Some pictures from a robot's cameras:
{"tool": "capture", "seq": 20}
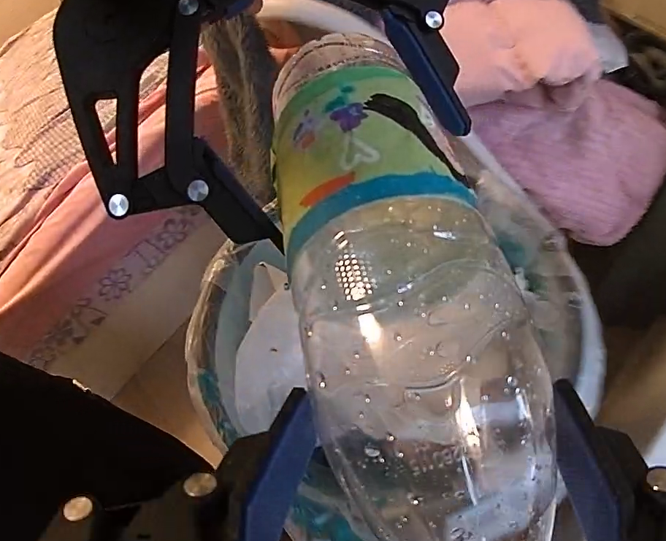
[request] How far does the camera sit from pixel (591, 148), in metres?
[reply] 0.436 metres.
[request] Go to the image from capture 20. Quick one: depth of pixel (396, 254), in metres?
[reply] That's 0.099 metres.
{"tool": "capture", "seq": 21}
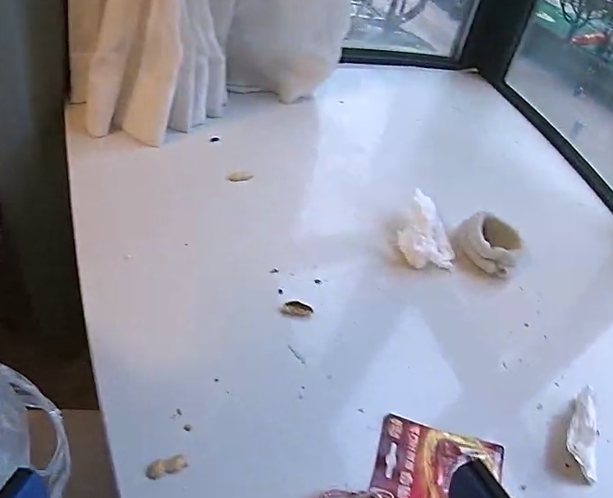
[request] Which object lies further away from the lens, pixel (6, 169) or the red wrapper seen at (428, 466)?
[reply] Pixel (6, 169) is further.
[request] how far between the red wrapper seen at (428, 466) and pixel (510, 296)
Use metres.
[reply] That's roughly 0.240 metres.
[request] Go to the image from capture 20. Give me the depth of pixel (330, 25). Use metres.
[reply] About 0.300 metres.
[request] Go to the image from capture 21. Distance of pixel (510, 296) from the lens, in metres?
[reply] Estimated at 0.537 metres.
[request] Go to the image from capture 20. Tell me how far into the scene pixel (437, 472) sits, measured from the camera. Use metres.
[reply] Maybe 0.080 metres.
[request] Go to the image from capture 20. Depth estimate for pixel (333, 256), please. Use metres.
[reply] It's roughly 0.105 metres from the lens.
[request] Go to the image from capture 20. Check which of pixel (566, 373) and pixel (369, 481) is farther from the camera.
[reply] Pixel (566, 373), I'd say.
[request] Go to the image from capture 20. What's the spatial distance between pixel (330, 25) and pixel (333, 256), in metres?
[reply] Just about 0.265 metres.
